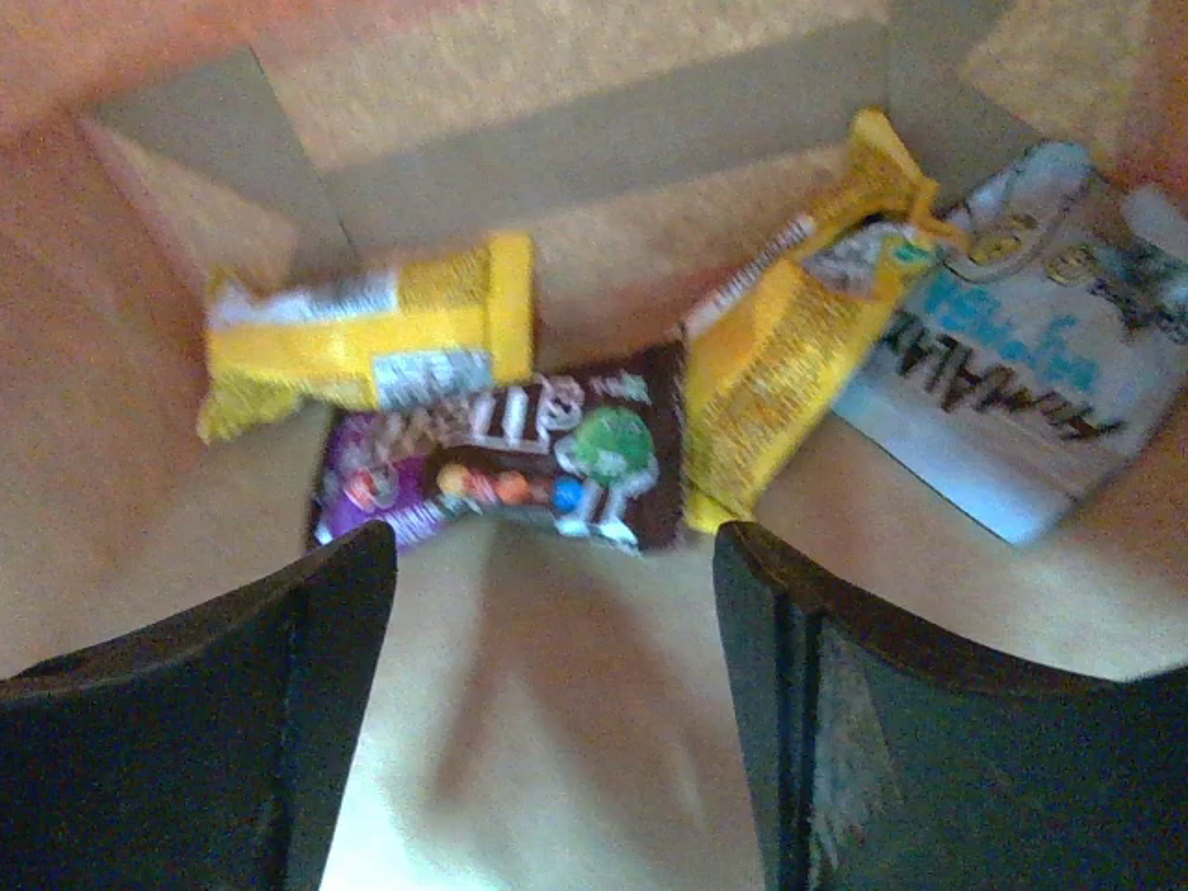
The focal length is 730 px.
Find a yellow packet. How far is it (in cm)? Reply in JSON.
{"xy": [405, 335], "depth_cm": 23.2}
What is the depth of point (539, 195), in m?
0.232
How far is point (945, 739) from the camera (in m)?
0.062
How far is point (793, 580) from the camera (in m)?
0.107
